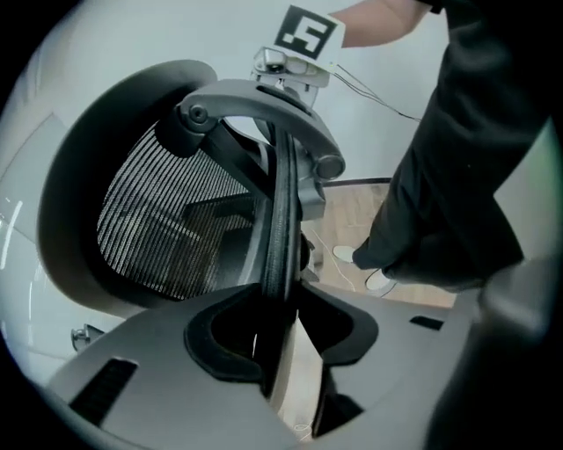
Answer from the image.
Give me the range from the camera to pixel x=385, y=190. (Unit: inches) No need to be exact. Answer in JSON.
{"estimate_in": 44}
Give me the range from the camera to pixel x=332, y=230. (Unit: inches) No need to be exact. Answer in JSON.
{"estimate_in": 43}
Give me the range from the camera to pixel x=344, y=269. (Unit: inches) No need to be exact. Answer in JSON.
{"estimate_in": 37}
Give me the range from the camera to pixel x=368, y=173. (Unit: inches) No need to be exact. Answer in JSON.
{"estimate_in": 46}
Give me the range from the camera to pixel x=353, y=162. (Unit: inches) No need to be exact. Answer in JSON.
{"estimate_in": 44}
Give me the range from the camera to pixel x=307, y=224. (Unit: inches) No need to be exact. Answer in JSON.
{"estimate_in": 48}
